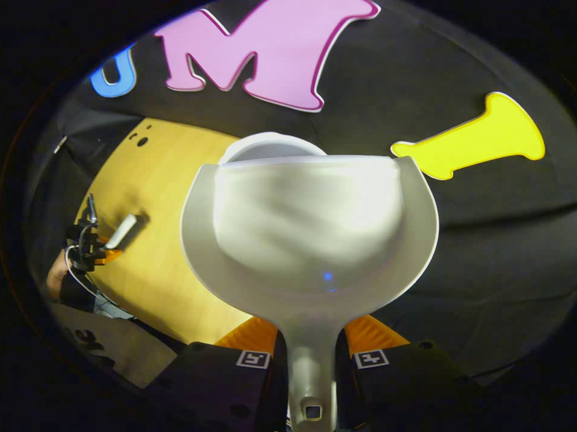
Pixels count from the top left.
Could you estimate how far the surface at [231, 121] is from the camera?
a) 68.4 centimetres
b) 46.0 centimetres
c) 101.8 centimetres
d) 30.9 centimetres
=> b
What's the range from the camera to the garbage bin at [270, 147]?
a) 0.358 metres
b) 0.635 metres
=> a
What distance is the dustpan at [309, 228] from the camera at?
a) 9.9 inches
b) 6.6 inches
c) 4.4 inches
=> b
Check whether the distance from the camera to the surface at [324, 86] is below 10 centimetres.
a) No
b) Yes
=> a
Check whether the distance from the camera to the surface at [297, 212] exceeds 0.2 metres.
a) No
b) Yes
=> a
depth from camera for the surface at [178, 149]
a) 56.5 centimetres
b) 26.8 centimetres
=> a
